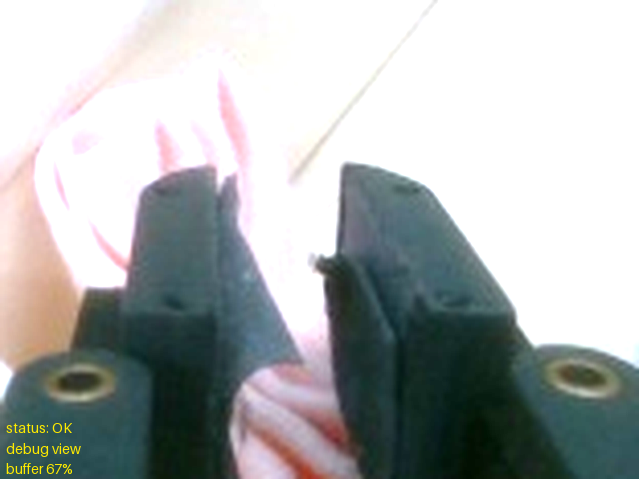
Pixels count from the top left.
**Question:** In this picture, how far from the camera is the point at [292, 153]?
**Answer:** Depth: 9.6 inches.

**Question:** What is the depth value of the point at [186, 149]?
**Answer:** 4.7 inches.

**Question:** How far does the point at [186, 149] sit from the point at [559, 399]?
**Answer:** Around 2.6 inches, point to point.

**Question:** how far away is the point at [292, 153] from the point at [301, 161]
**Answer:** approx 0.3 inches

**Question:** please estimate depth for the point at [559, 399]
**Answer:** The camera is 2.8 inches from the point at [559, 399].

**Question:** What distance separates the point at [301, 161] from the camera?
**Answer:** Somewhere near 9.9 inches.

